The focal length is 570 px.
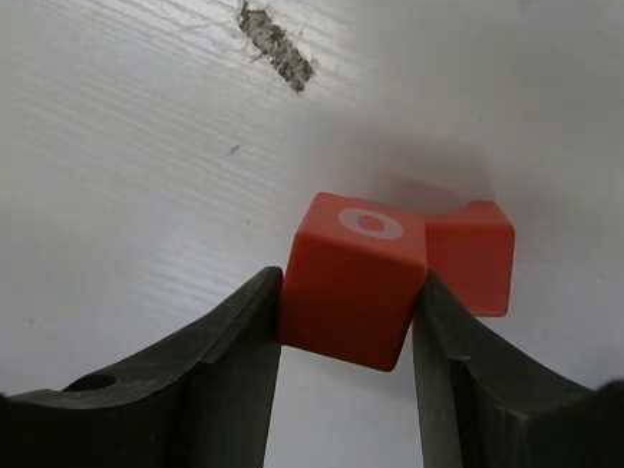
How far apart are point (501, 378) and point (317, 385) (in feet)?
0.49

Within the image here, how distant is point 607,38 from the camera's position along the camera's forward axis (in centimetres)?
16.5

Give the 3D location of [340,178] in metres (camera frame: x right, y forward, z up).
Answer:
(0.010, 0.190, 0.019)

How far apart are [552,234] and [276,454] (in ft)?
0.45

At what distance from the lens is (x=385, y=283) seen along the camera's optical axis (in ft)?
0.40

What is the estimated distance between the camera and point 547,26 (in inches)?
6.56

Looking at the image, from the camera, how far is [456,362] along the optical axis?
8.3cm

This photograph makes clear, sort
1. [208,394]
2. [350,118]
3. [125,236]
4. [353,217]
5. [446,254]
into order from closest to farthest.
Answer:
[208,394] → [353,217] → [446,254] → [350,118] → [125,236]

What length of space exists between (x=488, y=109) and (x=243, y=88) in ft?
0.26

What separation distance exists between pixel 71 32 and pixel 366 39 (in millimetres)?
95

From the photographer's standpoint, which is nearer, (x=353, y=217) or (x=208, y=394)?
(x=208, y=394)

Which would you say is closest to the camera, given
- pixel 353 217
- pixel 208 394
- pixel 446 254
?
pixel 208 394

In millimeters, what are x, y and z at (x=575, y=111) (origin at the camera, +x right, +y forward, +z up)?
(86, 174, 40)

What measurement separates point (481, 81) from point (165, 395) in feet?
0.47

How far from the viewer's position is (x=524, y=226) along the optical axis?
0.616 feet

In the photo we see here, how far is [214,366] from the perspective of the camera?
8.4 cm

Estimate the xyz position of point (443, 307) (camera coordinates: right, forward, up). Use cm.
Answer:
(2.6, 10.9, -1.4)

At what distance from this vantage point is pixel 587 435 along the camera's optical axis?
0.117 feet

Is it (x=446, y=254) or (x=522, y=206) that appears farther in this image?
(x=522, y=206)

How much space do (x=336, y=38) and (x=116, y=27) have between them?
70mm

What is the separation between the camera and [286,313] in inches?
5.05

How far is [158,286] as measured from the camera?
212 millimetres

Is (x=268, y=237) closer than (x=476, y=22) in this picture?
No
